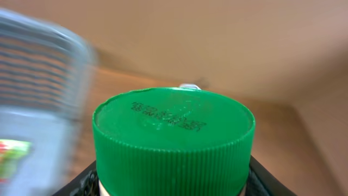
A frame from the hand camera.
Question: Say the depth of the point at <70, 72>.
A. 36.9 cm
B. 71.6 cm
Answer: A. 36.9 cm

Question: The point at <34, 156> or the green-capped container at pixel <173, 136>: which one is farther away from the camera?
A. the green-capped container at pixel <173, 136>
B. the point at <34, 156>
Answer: B. the point at <34, 156>

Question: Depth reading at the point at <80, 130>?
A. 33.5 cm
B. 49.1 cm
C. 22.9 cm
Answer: B. 49.1 cm

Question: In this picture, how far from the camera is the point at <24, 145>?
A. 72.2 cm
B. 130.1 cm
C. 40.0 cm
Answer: C. 40.0 cm

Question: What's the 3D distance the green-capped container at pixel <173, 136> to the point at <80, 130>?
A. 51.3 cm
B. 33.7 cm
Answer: A. 51.3 cm

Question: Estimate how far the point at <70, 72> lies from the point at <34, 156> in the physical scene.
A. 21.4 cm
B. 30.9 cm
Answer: A. 21.4 cm

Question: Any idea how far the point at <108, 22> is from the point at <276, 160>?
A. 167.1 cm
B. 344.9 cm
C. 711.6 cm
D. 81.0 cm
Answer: D. 81.0 cm

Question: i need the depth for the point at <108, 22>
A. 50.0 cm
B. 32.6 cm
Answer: A. 50.0 cm

